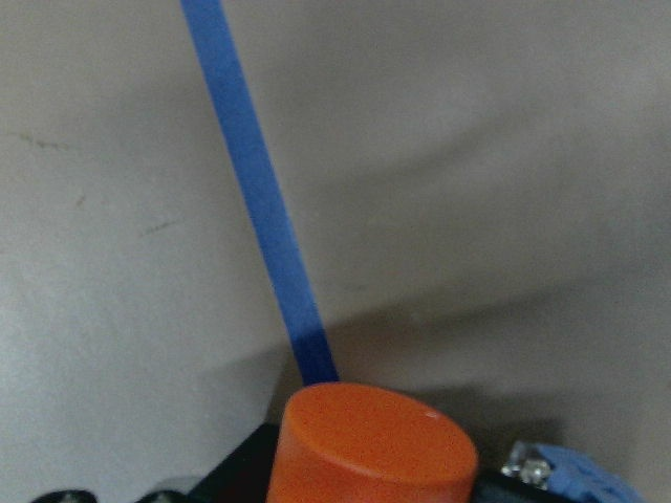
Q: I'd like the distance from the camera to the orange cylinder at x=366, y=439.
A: 0.109 m
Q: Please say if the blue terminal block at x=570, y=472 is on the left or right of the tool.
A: Right
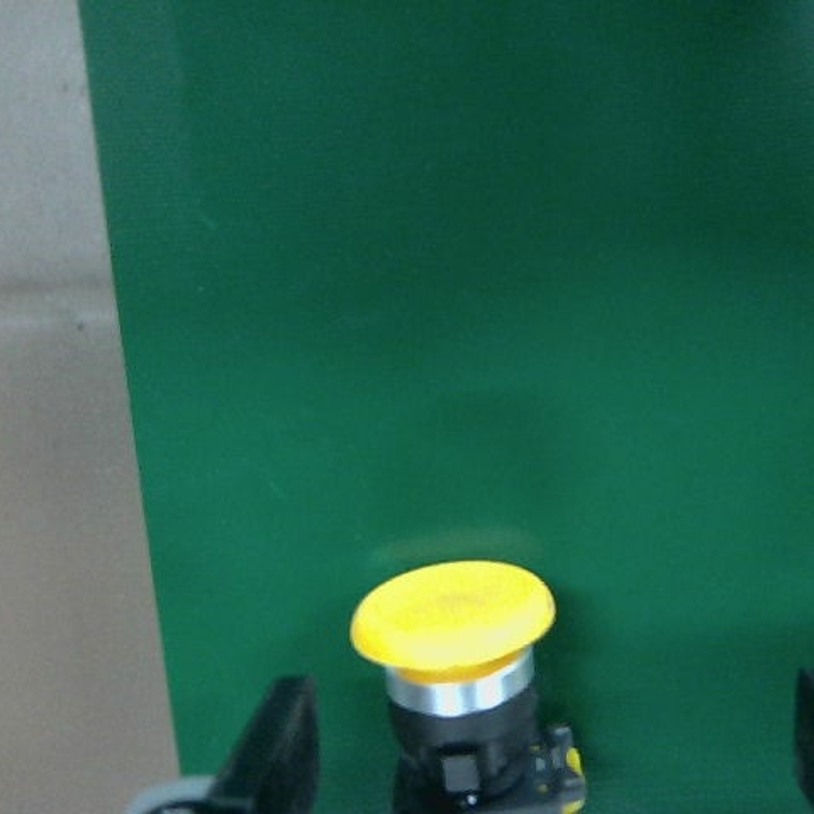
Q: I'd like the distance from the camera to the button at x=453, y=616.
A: 0.146 m
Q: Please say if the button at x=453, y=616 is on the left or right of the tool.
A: Left
